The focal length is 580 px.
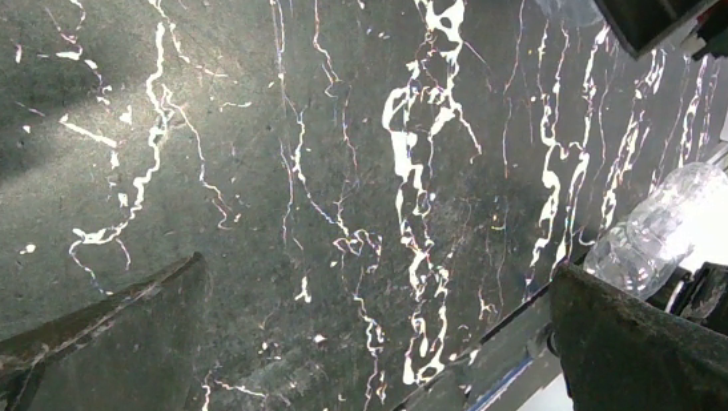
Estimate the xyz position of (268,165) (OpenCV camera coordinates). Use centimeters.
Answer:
(-3.9, -1.6, 23.6)

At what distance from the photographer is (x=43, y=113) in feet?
0.569

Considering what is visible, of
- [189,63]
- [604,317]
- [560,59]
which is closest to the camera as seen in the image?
[604,317]

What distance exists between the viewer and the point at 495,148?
346 millimetres

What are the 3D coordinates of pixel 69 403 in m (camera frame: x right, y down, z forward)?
(-0.044, 0.030, 0.087)

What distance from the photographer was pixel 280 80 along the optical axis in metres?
0.225

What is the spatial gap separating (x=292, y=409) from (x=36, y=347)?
23.1 centimetres

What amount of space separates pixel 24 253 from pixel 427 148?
7.46 inches

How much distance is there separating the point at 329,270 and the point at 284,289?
27mm

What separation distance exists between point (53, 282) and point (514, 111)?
0.260 m

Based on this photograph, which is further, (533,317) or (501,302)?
(533,317)

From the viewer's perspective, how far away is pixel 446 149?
314 mm

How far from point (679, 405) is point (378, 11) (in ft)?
0.667

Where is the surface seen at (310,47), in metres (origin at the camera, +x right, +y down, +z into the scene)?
(-0.021, -0.063, 0.229)

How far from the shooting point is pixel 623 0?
0.696ft

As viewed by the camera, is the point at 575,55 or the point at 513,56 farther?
the point at 575,55

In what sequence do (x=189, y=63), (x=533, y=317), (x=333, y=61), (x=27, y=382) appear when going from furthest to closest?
(x=533, y=317), (x=333, y=61), (x=189, y=63), (x=27, y=382)

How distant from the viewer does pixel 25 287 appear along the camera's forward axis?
189mm

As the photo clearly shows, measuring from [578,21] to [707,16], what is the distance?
0.171 metres

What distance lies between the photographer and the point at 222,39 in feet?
0.666

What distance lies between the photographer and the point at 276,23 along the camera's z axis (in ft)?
0.705

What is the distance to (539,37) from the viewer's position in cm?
33.5

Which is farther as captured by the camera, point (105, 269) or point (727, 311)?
point (727, 311)
